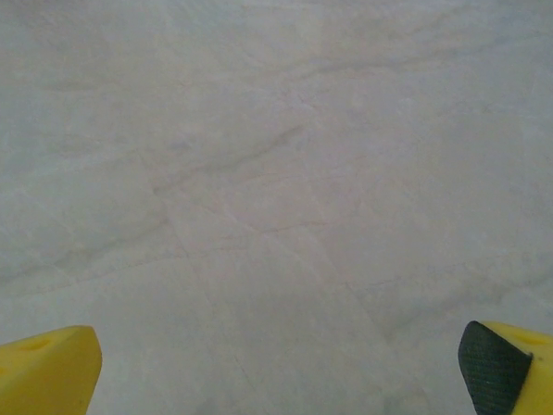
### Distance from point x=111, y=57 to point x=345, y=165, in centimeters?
20.6 cm

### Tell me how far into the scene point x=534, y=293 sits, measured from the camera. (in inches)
6.0 in

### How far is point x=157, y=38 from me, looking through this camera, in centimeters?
29.1 cm

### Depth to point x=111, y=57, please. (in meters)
0.280 m

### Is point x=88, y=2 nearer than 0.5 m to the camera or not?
Yes

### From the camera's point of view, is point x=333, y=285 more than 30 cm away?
No

